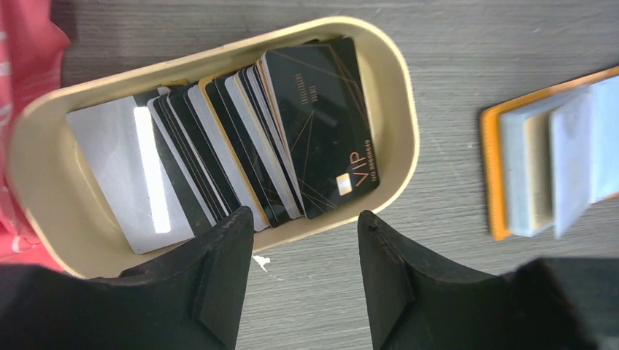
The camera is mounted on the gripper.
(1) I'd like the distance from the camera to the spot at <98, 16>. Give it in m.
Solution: about 0.160 meters
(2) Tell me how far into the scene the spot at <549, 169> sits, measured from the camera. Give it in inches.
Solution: about 8.4 inches
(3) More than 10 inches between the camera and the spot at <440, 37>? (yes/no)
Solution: no
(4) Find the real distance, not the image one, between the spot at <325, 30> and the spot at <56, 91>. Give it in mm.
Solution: about 122 millimeters
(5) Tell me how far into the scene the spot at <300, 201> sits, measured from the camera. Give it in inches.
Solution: about 6.6 inches
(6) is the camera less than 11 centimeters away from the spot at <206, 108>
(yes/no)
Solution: no
